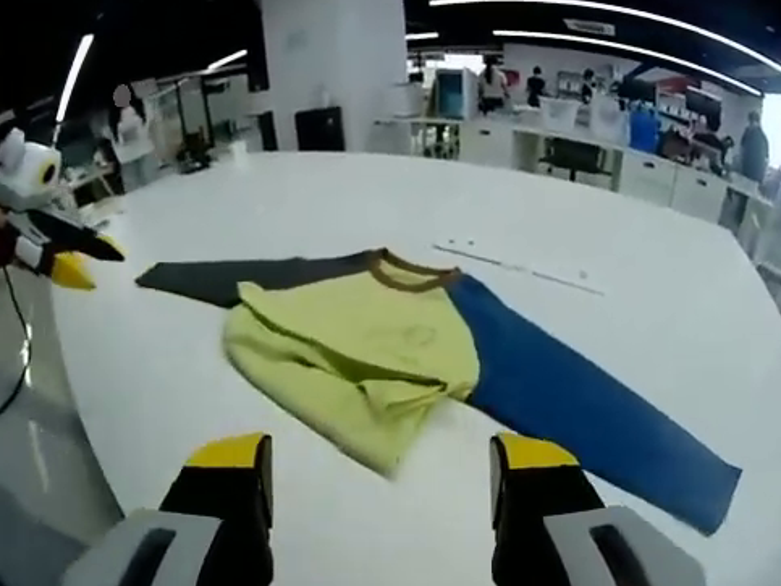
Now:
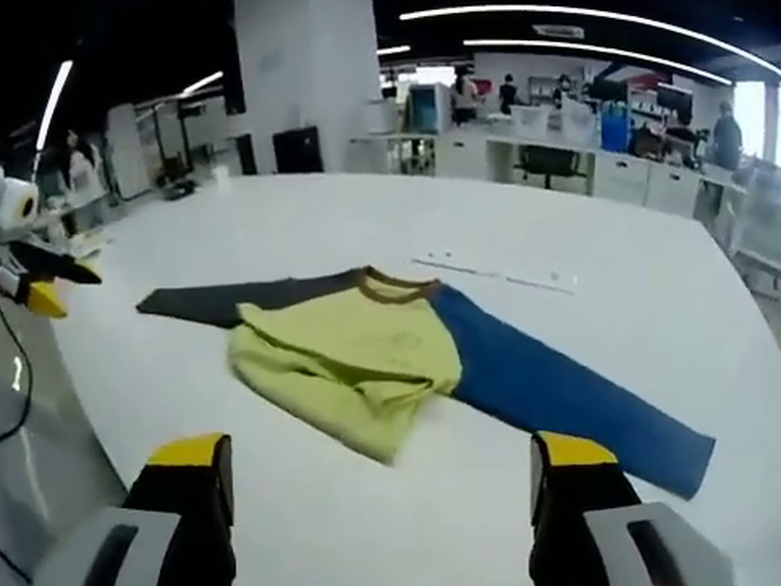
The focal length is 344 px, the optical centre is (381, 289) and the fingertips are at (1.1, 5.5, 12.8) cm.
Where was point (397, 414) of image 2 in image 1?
[403, 420]
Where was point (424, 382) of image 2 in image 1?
[436, 385]
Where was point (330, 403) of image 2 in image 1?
[328, 401]
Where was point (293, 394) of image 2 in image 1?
[288, 386]
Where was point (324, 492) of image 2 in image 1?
[312, 503]
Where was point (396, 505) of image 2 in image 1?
[393, 525]
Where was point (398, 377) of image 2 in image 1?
[407, 377]
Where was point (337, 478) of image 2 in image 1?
[329, 485]
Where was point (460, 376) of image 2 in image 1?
[477, 379]
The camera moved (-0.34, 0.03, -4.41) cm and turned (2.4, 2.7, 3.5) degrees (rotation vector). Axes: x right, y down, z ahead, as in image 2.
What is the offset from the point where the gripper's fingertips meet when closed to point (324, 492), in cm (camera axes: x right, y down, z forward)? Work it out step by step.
In image 1: (312, 503)
Lens distortion: too large to triangulate
Depth ≈ 26.5 cm
Right of the camera ≈ -5.1 cm
Down from the camera ≈ 18.2 cm
Offset = (right, down, depth) − fingertips = (-5.1, 18.2, 26.5) − (1.1, 5.5, 12.8) = (-6.2, 12.7, 13.7) cm
Would closing now pinch that exact spot? no
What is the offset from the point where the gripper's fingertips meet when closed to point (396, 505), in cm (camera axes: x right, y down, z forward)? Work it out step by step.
In image 1: (393, 525)
Lens distortion: too large to triangulate
Depth ≈ 25.0 cm
Right of the camera ≈ 1.3 cm
Down from the camera ≈ 18.4 cm
Offset = (right, down, depth) − fingertips = (1.3, 18.4, 25.0) − (1.1, 5.5, 12.8) = (0.2, 12.9, 12.2) cm
Would closing now pinch that exact spot? no
